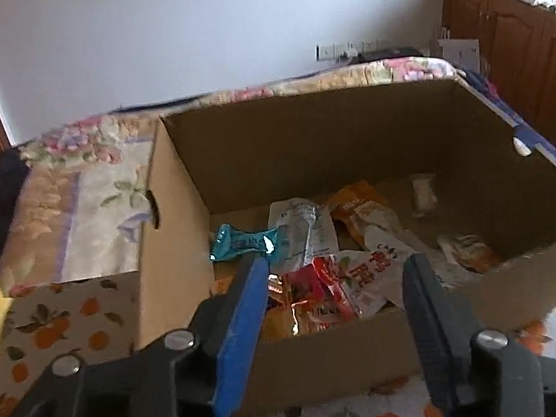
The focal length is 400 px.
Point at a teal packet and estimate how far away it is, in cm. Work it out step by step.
Position in the image: (230, 240)
Edge pixels: (213, 242), (281, 242)
Size in the image = 281 - 213 = 68 px
Real size ≈ 6.4 cm
Distance = focal length * real size / size in the image = 400 * 6.4 / 68 = 37.6 cm
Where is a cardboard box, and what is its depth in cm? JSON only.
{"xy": [219, 162], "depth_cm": 36.9}
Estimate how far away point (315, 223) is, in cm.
36.7
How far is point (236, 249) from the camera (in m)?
0.35
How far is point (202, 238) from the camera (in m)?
0.34
